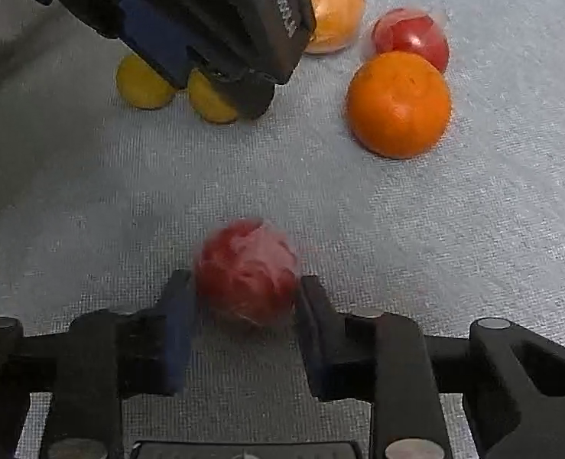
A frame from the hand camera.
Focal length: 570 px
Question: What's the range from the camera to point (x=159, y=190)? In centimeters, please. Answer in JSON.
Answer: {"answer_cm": 20.9}

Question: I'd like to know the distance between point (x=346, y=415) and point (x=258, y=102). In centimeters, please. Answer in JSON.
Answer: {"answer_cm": 11.0}

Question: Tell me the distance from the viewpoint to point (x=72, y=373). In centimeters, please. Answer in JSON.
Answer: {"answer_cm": 7.8}

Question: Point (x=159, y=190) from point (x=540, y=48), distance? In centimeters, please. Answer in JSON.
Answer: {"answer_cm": 17.7}

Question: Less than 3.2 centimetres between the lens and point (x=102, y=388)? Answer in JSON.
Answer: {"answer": false}

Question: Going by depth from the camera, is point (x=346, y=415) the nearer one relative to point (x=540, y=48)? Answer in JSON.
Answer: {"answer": true}

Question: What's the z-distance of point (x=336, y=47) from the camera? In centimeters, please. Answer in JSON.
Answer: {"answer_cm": 23.1}

